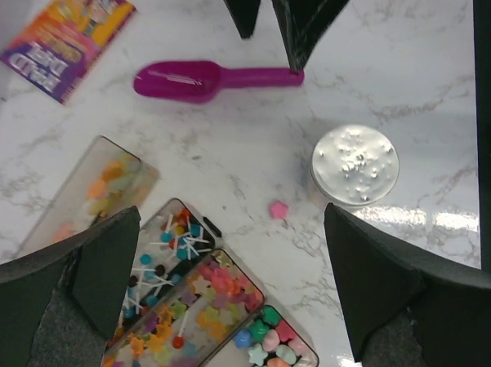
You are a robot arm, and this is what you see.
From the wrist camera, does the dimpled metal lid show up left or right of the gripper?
It's right for the dimpled metal lid.
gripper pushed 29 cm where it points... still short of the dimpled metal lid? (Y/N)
N
